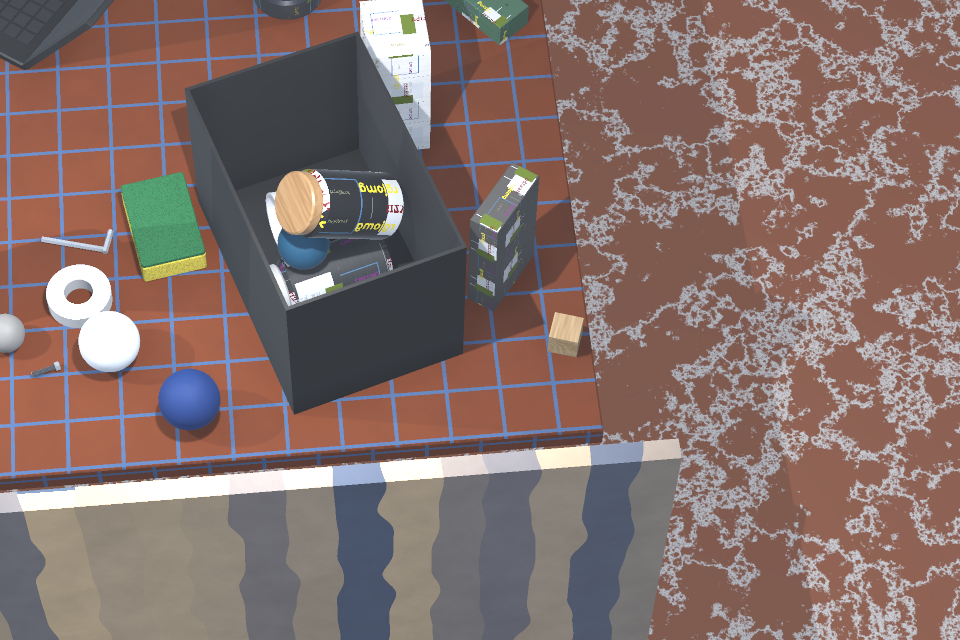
### Looking at this photo, what's the depth of the jar at (339, 204)?
2.8 meters

### what depth is the block at (565, 334) at
2.9 meters

### I'd like to know the distance between the point at (243, 237) and the point at (428, 273).
0.2 meters

### What is the Euclidean distance between the jar at (339, 204) and the box at (401, 59)?
0.2 meters

### I'd like to know which is nearer the camera: the box at (401, 59) or the point at (446, 476).
The point at (446, 476)

### What's the camera's distance to the point at (358, 94)?
3.0 meters

